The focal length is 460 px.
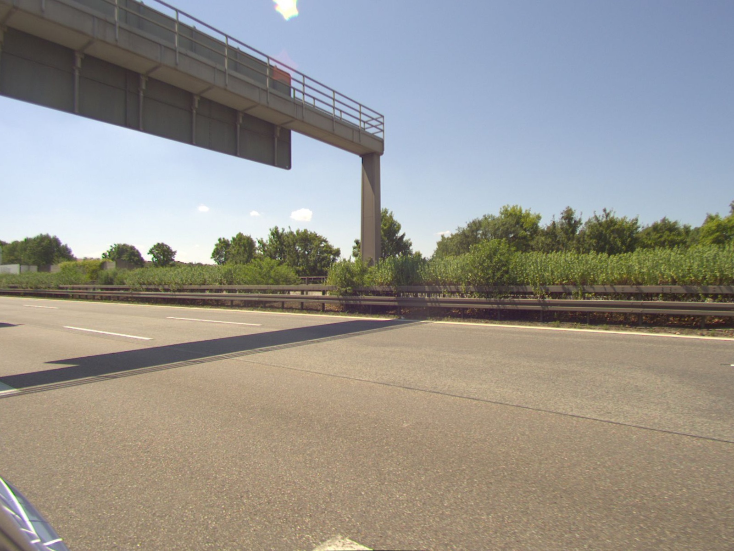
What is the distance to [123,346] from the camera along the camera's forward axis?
35.5 feet

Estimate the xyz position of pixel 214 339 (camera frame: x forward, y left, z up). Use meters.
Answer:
(11.96, 3.93, -1.59)

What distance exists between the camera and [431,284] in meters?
16.3

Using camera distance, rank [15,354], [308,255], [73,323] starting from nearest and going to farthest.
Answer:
1. [15,354]
2. [73,323]
3. [308,255]

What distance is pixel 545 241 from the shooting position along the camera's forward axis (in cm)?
3568

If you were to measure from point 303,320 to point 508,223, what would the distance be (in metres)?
24.9

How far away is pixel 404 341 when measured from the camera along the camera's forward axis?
1046 cm

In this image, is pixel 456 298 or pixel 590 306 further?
pixel 456 298

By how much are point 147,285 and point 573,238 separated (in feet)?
98.5

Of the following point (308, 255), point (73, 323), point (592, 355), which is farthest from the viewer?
point (308, 255)

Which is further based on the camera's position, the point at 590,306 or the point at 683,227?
the point at 683,227

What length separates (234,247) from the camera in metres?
62.7

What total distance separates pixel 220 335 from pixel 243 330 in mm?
1086

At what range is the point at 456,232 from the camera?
38320 millimetres

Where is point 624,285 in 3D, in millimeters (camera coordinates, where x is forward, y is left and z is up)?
(12709, -7236, -283)

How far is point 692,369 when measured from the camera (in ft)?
22.3

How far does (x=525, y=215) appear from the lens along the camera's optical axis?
1526 inches

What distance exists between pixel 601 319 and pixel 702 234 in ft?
73.3

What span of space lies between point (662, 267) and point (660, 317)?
149 cm

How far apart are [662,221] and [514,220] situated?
10580 mm

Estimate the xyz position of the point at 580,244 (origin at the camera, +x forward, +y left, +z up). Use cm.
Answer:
(3391, -1598, 223)

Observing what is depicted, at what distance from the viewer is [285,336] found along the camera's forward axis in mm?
12055

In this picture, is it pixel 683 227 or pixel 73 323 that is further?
pixel 683 227
